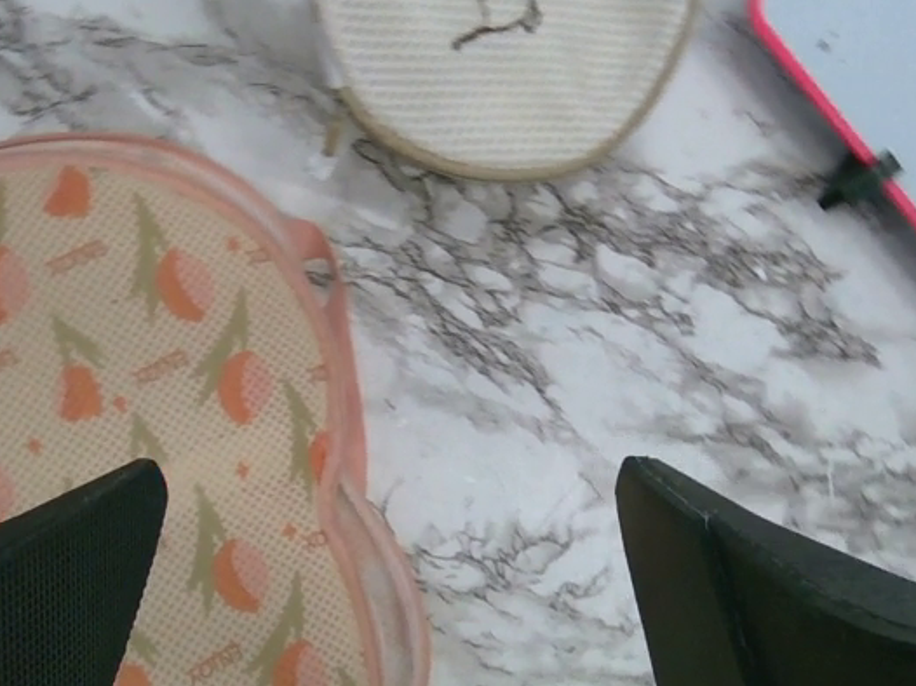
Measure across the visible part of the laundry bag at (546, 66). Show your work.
Real size ≈ 13.9 cm
Edge pixels: (328, 66), (673, 66)
Size in pixels = 673 - 328 = 345 px
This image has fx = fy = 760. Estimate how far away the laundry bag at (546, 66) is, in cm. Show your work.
Depth = focal length · real size / size in pixels = 760 · 13.9 / 345 = 30.6 cm
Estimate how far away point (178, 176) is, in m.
0.311
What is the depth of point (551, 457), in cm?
37.5
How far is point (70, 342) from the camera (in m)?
0.295
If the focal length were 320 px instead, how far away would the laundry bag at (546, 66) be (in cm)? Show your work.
Depth = focal length · real size / size in pixels = 320 · 13.9 / 345 = 12.9 cm
